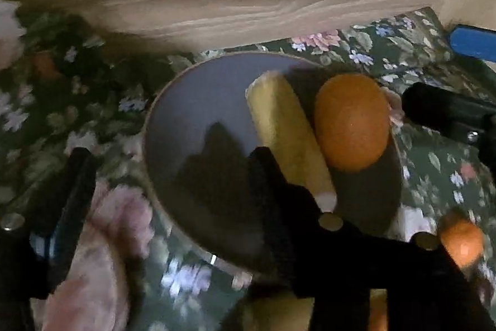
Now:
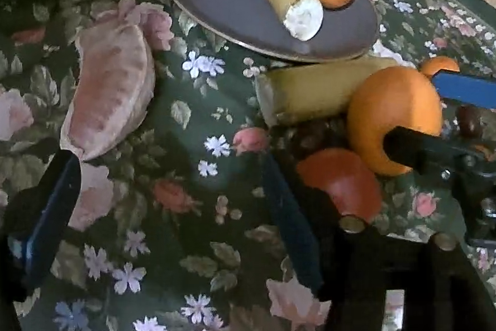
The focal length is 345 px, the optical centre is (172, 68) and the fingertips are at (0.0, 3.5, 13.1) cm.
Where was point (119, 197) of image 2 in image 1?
out of view
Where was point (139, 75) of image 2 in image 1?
[109, 317]
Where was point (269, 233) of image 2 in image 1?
out of view
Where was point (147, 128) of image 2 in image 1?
out of view
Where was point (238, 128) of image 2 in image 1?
out of view
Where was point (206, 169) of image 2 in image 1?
out of view
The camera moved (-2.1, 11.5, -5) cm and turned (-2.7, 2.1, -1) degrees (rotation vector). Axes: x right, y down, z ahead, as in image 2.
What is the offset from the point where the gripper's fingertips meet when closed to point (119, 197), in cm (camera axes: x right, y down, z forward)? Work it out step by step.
In image 1: out of view, so can't triangulate
Depth by eye ≈ 15.7 cm
Right of the camera ≈ -2.5 cm
Down from the camera ≈ 6.2 cm
From the fingertips = (right, down, depth) - fingertips = (-2.5, 6.2, 15.7) - (0.0, 3.5, 13.1) = (-2.5, 2.7, 2.6) cm
If I closed now, would that point be between the fingertips? no
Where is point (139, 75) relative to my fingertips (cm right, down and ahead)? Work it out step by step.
In image 1: (109, 317)
Lens distortion: too large to triangulate
Depth by eye ≈ 19.3 cm
Right of the camera = (x - centre x) * depth / focal length = (139 - 172) * 19.3 / 345 = -1.8 cm
Down from the camera = (y - centre y) * depth / focal length = (75 - 68) * 19.3 / 345 = 0.4 cm
From the fingertips = (right, down, depth) - fingertips = (-1.8, 0.4, 19.3) - (0.0, 3.5, 13.1) = (-1.8, -3.1, 6.2) cm
If I closed now, would that point be between the fingertips? no
